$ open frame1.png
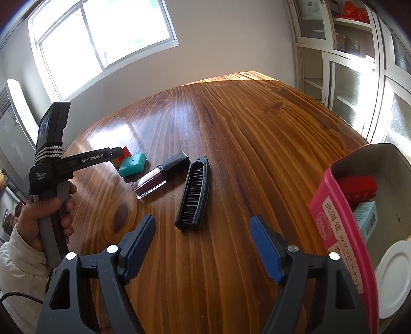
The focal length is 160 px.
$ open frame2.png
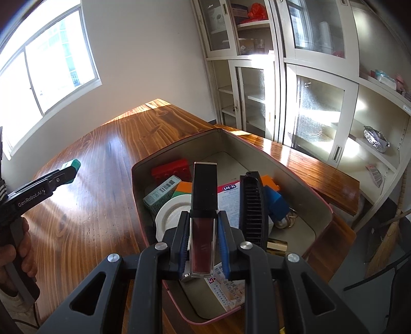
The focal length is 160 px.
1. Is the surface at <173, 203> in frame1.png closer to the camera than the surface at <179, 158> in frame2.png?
yep
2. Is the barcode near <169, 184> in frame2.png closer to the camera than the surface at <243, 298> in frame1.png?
nope
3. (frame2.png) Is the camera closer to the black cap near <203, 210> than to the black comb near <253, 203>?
yep
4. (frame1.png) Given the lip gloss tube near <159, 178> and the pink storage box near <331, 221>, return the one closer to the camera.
pink storage box
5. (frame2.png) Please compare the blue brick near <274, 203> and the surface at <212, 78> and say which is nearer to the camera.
blue brick near <274, 203>
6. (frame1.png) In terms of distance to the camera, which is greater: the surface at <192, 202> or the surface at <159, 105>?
surface at <159, 105>
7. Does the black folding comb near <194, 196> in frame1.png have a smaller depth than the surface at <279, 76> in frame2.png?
yep
